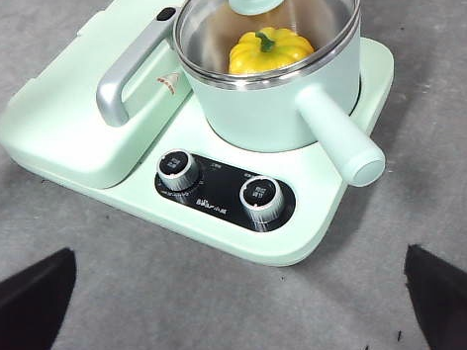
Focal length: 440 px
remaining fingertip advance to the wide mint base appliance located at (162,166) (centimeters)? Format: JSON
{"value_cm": 25.3}
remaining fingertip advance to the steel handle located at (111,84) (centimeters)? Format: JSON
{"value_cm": 28.8}
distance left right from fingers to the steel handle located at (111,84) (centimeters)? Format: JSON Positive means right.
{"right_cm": -11.4}
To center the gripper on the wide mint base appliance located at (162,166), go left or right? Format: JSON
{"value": "left"}
